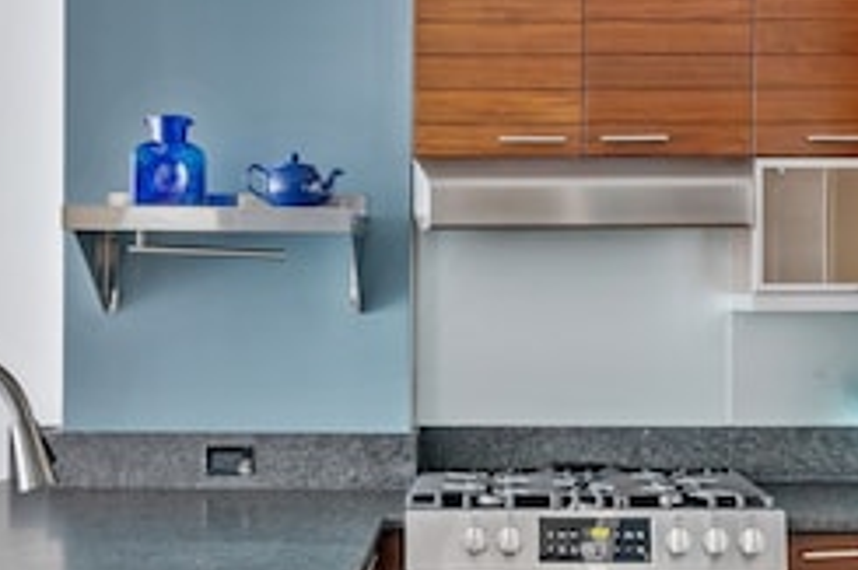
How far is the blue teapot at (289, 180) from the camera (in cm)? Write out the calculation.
Opposite edges: (245, 174), (344, 174)
True span ≈ 22.6 cm
Span in the image = 344 − 245 = 99 px
Focal length ≈ 1550 px
Depth = focal length × true span / span in the image = 1550 × 22.6 / 99 = 353.8 cm
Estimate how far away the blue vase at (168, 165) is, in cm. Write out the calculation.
Opposite edges: (168, 112), (168, 205)
True span ≈ 21.4 cm
Span in the image = 205 − 112 = 93 px
Depth = focal length × true span / span in the image = 1550 × 21.4 / 93 = 356.7 cm
